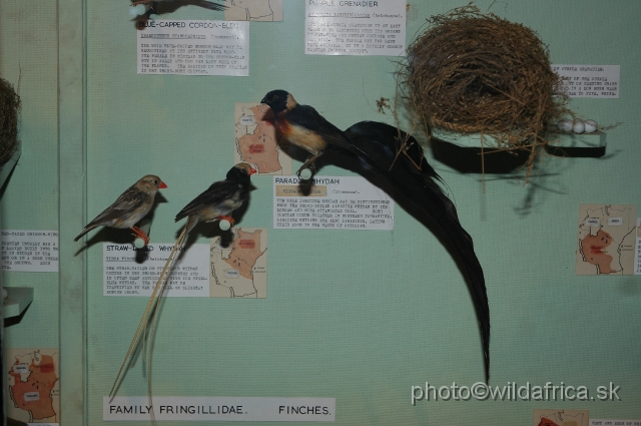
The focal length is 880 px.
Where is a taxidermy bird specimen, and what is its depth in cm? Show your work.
Position in the image: (397, 172)
Edge pixels: (274, 90), (489, 307)
Span in pixels = √((489 − 274)² + (307 − 90)²) = 305 px
Real span ≈ 30.9 cm
Depth = focal length × real span ÷ span in pixels = 880 × 30.9 ÷ 305 = 89.2 cm
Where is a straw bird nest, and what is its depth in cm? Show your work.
Position in the image: (482, 81)
Edge pixels: (410, 45), (556, 117)
Span in pixels = √((556 − 410)² + (117 − 45)²) = 163 px
Real span ≈ 15.1 cm
Depth = focal length × real span ÷ span in pixels = 880 × 15.1 ÷ 163 = 81.5 cm
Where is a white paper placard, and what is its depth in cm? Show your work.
Position in the image: (218, 408)
Edge pixels: (102, 408), (335, 410)
Span in pixels = √((335 − 102)² + (410 − 408)²) = 233 px
Real span ≈ 24.8 cm
Depth = focal length × real span ÷ span in pixels = 880 × 24.8 ÷ 233 = 93.7 cm
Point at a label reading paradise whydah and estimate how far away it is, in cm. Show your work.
Position in the image: (332, 204)
Edge pixels: (273, 201), (393, 207)
Span in pixels = √((393 − 273)² + (207 − 201)²) = 120 px
Real span ≈ 12.5 cm
Depth = focal length × real span ÷ span in pixels = 880 × 12.5 ÷ 120 = 91.7 cm
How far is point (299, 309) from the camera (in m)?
0.933
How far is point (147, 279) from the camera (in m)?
0.922
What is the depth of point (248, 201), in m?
0.915
